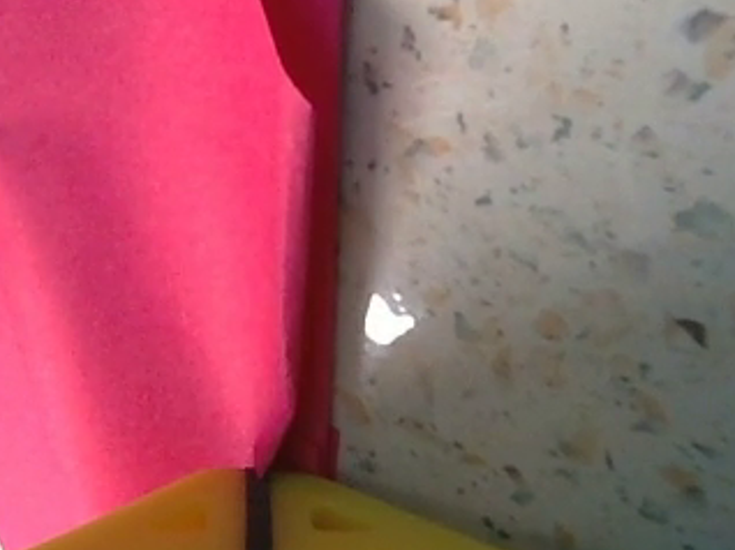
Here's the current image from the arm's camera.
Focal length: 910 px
The point at (x=260, y=220) lies at roughly 8.5 cm from the camera.
The scene depth at the point at (x=223, y=324) is 9.1 cm.
The camera sees the point at (x=456, y=33) at a depth of 7.3 cm.
